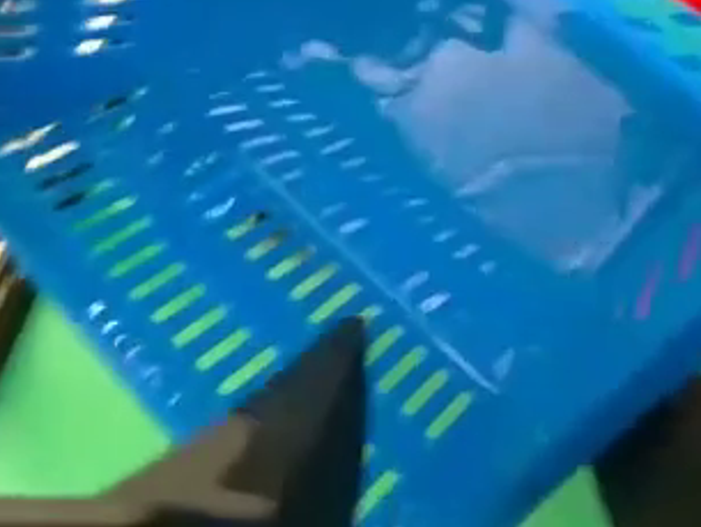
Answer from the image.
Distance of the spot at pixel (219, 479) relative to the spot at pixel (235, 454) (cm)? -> My estimate is 0.4 cm.
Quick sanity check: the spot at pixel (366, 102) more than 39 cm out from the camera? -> No.
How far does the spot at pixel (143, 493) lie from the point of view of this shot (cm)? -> The camera is 6.0 cm from the spot at pixel (143, 493).
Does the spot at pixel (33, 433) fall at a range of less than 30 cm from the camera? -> No.
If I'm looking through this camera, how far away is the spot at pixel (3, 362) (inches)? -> Approximately 25.7 in.
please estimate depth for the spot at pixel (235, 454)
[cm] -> 6.7 cm, roughly.
